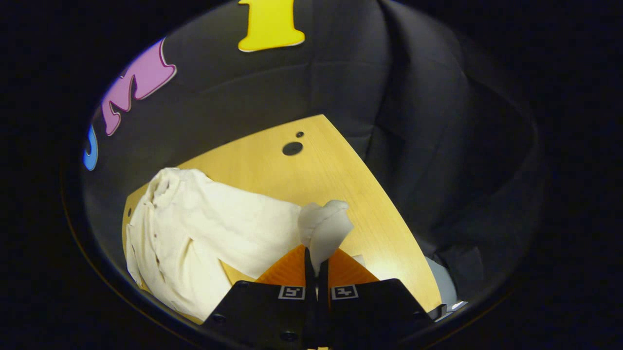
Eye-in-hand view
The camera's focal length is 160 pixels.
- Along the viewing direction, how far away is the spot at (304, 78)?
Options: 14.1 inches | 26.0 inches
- 14.1 inches
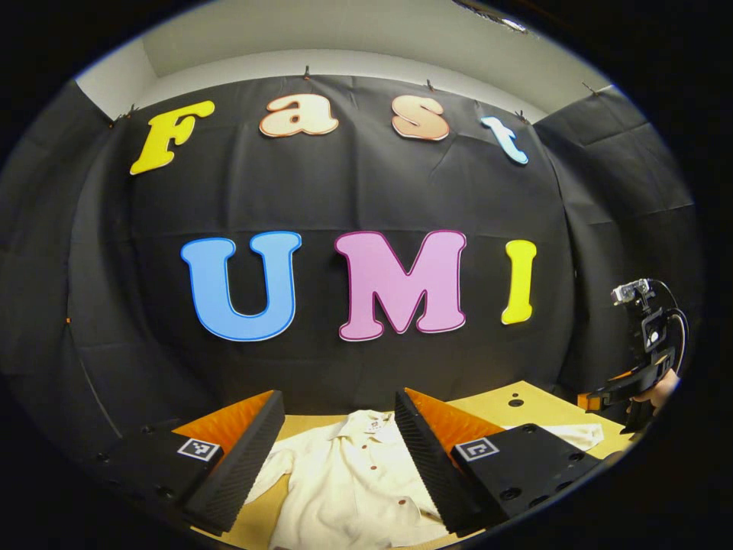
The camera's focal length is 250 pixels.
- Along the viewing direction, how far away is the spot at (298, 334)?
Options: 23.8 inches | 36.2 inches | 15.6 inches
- 23.8 inches
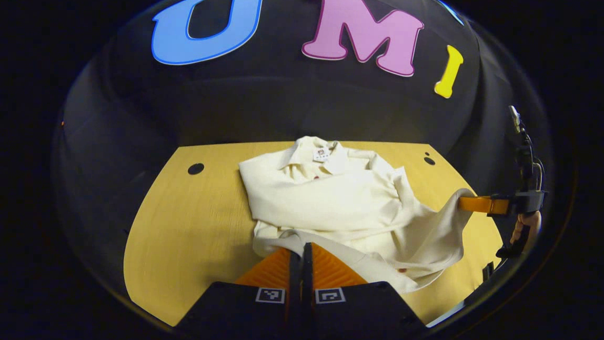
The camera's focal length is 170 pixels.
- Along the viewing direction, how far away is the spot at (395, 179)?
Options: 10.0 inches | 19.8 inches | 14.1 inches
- 14.1 inches
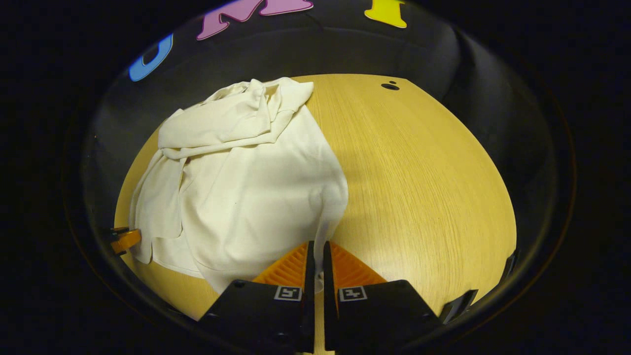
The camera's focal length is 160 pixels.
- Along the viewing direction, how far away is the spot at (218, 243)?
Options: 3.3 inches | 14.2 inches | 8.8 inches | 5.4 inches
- 5.4 inches
